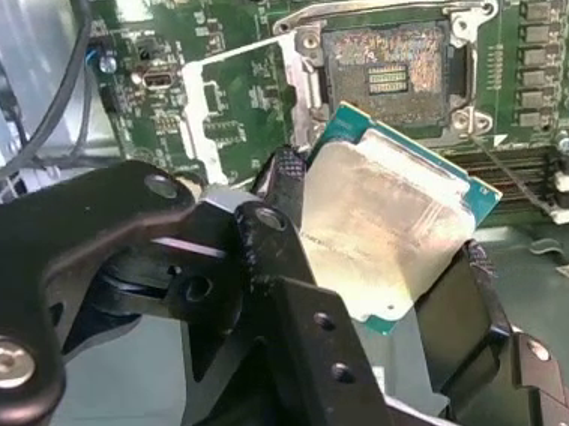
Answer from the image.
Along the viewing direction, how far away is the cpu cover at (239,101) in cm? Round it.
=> The cpu cover at (239,101) lies at roughly 31 cm from the camera.
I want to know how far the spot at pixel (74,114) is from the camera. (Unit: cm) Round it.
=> From the lens, the spot at pixel (74,114) is about 33 cm away.
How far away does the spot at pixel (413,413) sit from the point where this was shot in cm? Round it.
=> The camera sees the spot at pixel (413,413) at a depth of 9 cm.
